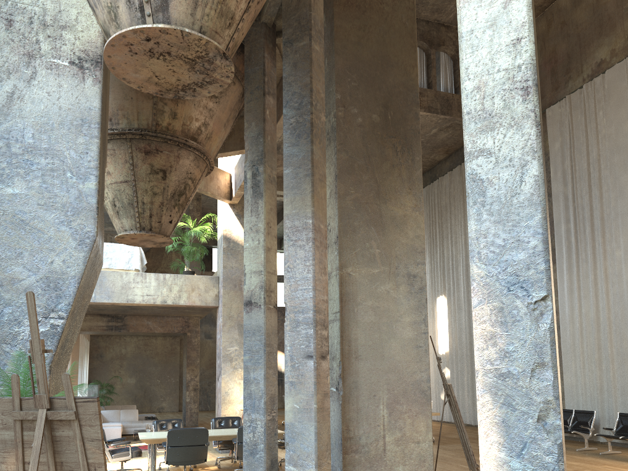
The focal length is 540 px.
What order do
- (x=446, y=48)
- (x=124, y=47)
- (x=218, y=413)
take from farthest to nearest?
1. (x=446, y=48)
2. (x=218, y=413)
3. (x=124, y=47)

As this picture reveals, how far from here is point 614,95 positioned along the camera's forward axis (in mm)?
13021

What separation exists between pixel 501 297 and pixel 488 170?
1.87 feet

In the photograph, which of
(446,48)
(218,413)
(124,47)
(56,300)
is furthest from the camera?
(446,48)

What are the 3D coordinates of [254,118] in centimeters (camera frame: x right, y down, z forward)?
(-78, -150, 734)

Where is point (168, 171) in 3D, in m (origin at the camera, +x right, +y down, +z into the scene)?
(-2.02, -0.87, 7.72)

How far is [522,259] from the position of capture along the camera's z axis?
231cm

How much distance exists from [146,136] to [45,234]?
2980 millimetres

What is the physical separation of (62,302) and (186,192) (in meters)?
3.59

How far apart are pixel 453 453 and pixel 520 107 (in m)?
10.1

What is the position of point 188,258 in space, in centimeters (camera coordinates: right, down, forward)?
(-310, 57, 1347)

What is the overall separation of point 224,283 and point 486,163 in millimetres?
10394

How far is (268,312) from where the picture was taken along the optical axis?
21.9ft

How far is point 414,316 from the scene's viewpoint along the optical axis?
6057mm

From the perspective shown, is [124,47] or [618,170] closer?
[124,47]

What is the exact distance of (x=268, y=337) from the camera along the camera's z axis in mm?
6611

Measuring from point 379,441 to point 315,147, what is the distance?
10.2 feet

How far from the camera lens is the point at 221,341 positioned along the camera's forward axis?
1203 centimetres

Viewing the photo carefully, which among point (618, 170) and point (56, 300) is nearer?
point (56, 300)

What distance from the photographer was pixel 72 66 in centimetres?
528

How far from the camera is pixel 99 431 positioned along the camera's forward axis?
9.47ft

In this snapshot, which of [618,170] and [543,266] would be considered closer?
[543,266]

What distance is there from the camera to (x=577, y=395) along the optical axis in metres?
12.9
